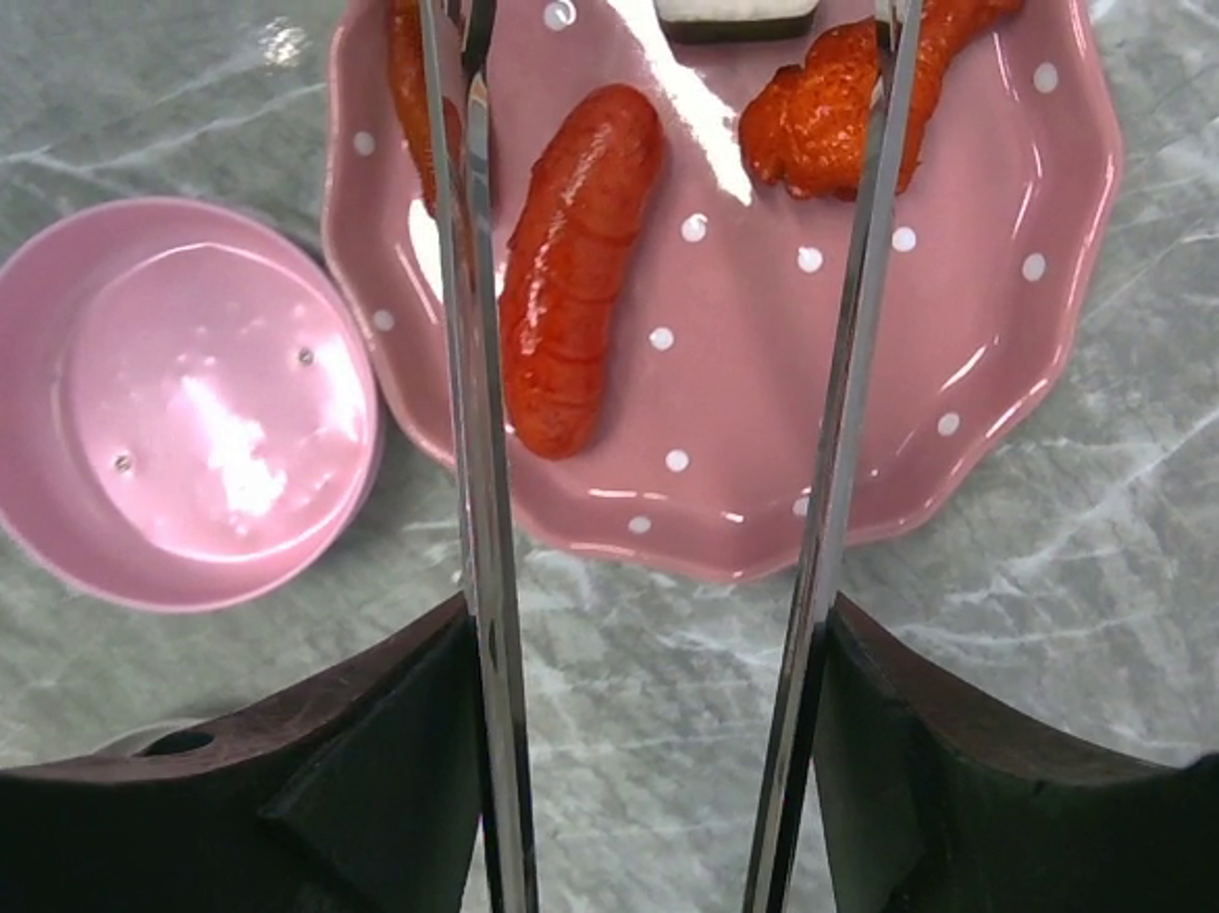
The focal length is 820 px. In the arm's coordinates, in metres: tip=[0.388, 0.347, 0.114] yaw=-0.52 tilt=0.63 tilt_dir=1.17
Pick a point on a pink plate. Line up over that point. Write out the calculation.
Pink plate: at (192, 410)
Spot straight below the gripper: (692, 481)
Gap right in the picture ≈ -0.150 m
Gap up in the picture ≈ 0.020 m
Picture right, in the arm's axes = (cos(yaw), sin(yaw)) = (cos(-0.52), sin(-0.52)) = (0.868, -0.497)
Picture up, in the arm's axes = (-sin(yaw), cos(yaw)) = (0.497, 0.868)
Move = gap right × picture right + gap up × picture up = -0.150 × (0.868, -0.497) + 0.020 × (0.497, 0.868) = (-0.120, 0.092) m
Target = tip + move = (0.388, 0.347) + (-0.120, 0.092) = (0.268, 0.439) m
Distance to move = √((-0.120)² + 0.092²) = 0.151 m
Lined up already (within 0.02 m)? 0.151 ≥ 0.02, so no
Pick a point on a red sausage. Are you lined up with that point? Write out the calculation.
Red sausage: at (593, 177)
Spot straight below the gripper: (692, 481)
Gap right in the picture ≈ -0.021 m
Gap up in the picture ≈ 0.080 m
Picture right, in the arm's axes = (cos(yaw), sin(yaw)) = (cos(-0.52), sin(-0.52)) = (0.868, -0.497)
Picture up, in the arm's axes = (-sin(yaw), cos(yaw)) = (0.497, 0.868)
Move = gap right × picture right + gap up × picture up = -0.021 × (0.868, -0.497) + 0.080 × (0.497, 0.868) = (0.022, 0.080) m
Target = tip + move = (0.388, 0.347) + (0.022, 0.080) = (0.410, 0.427) m
Distance to move = √(0.022² + 0.080²) = 0.083 m
Lined up (within 0.02 m)? 0.083 ≥ 0.02, so no
